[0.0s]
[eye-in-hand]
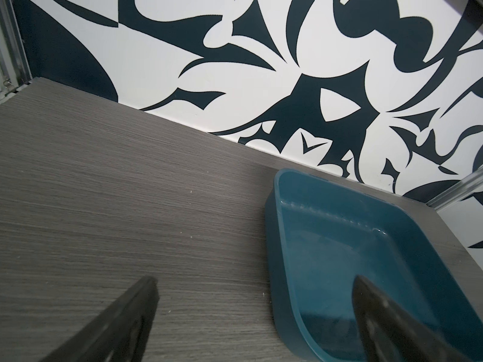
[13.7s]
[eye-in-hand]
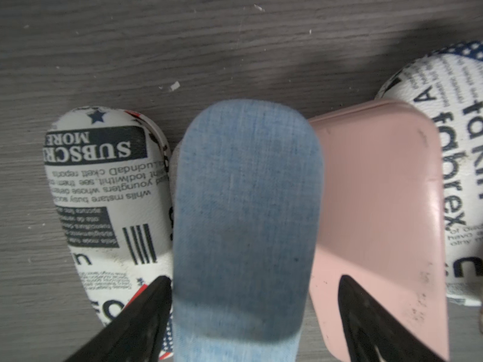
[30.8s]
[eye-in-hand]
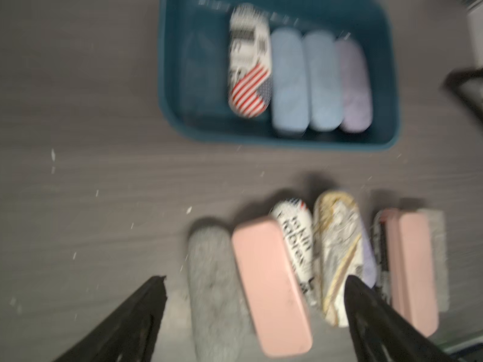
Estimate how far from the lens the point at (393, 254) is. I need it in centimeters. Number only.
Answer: 30.2
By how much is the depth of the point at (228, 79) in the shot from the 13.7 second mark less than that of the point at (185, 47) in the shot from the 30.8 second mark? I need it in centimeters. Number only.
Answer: 17.8
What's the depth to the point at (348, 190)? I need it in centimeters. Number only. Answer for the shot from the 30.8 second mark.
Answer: 35.2
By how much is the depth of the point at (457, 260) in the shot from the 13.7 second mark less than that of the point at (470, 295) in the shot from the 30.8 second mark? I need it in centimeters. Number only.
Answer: 27.6
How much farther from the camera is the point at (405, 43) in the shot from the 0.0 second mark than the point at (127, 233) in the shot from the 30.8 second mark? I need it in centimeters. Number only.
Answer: 10.0
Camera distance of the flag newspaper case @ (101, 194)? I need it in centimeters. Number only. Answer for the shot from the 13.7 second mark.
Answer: 10.5
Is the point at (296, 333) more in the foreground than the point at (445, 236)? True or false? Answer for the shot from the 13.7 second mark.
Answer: True.
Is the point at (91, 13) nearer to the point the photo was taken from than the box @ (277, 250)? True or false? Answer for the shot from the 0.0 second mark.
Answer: False.
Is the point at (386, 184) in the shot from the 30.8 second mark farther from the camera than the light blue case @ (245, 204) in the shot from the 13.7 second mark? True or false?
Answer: True.
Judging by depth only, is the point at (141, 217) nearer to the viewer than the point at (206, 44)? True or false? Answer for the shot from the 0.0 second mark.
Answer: True.
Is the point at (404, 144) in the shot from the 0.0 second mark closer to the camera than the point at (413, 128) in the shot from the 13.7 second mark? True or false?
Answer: False.
